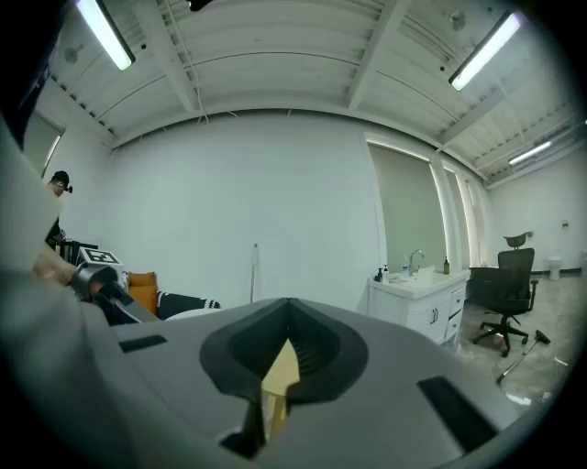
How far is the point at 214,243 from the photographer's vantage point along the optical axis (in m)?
1.118

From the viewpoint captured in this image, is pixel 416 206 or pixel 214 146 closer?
pixel 214 146

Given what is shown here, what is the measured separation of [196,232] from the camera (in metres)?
1.123

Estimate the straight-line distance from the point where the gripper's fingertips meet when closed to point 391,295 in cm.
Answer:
110.6

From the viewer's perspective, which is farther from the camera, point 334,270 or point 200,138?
point 200,138

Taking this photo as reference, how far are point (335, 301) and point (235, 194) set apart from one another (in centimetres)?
129.9

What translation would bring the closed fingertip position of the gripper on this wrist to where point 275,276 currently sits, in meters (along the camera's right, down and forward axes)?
(-0.134, 0.300, 0.995)

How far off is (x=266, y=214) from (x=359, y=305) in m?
1.153

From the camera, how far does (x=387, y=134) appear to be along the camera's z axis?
1443 millimetres

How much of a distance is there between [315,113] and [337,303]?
2149 millimetres

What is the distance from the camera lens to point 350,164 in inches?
51.37

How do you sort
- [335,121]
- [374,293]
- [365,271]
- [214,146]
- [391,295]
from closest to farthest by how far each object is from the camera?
[391,295], [374,293], [365,271], [214,146], [335,121]

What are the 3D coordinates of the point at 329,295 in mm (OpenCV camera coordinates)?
(311, 527, 1095)

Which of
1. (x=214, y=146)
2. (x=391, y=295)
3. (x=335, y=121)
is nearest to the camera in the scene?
(x=391, y=295)

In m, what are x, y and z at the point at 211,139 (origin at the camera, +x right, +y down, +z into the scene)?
(-0.941, -1.083, 1.288)

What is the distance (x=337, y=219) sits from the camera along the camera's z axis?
3.942 feet

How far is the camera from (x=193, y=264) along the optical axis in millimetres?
1079

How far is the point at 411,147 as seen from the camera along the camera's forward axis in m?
1.475

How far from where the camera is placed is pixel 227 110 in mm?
1290

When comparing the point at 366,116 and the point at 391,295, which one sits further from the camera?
the point at 366,116

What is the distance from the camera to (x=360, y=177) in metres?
1.288

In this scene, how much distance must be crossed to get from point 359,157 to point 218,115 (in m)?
1.839

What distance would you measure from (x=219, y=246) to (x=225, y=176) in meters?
0.681

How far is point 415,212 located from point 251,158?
2.066 metres

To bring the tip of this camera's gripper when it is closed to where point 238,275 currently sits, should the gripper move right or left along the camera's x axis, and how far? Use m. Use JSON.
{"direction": "left", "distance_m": 0.451}

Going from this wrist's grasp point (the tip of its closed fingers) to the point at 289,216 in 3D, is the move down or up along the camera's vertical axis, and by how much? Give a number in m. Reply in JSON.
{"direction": "up", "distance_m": 0.195}

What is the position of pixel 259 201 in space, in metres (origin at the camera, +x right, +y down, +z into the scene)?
(-0.300, -0.285, 1.194)
